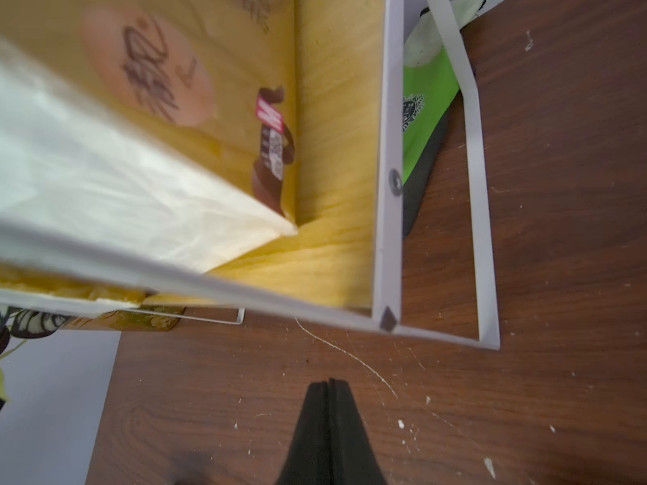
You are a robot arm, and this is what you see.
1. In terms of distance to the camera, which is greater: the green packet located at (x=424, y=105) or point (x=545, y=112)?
The green packet located at (x=424, y=105) sits farther back.
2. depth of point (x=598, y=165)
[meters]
I'd estimate 0.177 m.
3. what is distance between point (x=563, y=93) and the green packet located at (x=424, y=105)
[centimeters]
Straight line: 9.4 cm.
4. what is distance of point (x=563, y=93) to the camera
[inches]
7.9 in from the camera.
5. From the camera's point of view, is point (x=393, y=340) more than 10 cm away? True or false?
true
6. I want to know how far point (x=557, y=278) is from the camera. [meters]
0.173 m from the camera.
